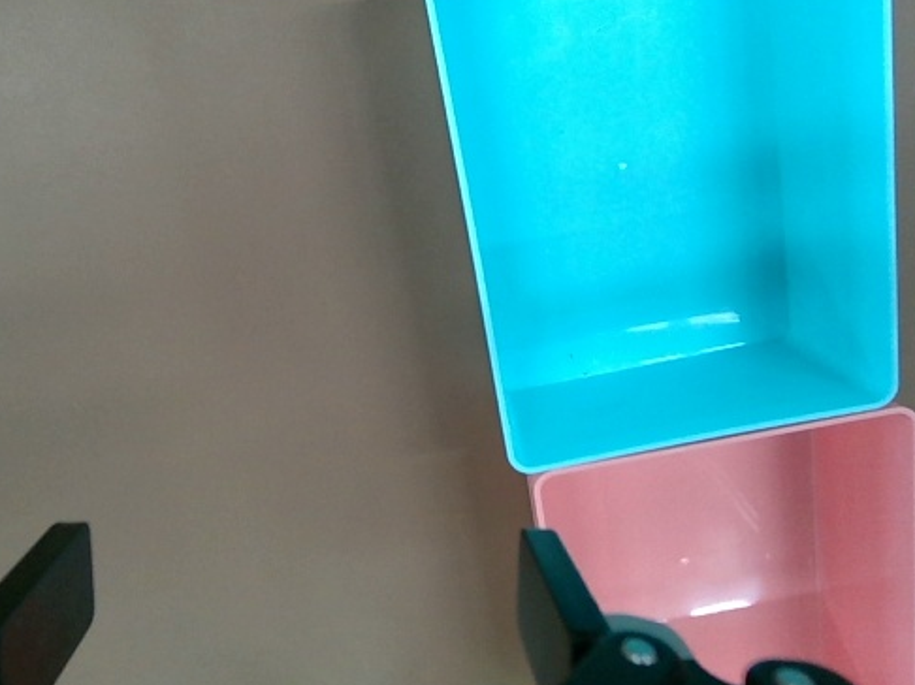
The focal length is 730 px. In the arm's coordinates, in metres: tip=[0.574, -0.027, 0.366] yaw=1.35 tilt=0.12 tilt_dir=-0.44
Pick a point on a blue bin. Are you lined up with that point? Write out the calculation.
Blue bin: at (663, 55)
Going straight down, the gripper lands at: (353, 241)
Offset right in the picture: about 0.212 m
Offset up in the picture: about 0.128 m
Picture right, in the arm's axes = (cos(yaw), sin(yaw)) = (cos(1.35), sin(1.35)) = (0.219, 0.976)
Picture up, in the arm's axes = (-sin(yaw), cos(yaw)) = (-0.976, 0.219)
Move = offset right * picture right + offset up * picture up = 0.212 * (0.219, 0.976) + 0.128 * (-0.976, 0.219) = (-0.079, 0.235) m
New position = tip + move = (0.574, -0.027) + (-0.079, 0.235) = (0.495, 0.208) m
Length of the move = sqrt((-0.079)^2 + 0.235^2) = 0.248 m
Lined up (within 0.02 m)? 0.248 >= 0.02, so no
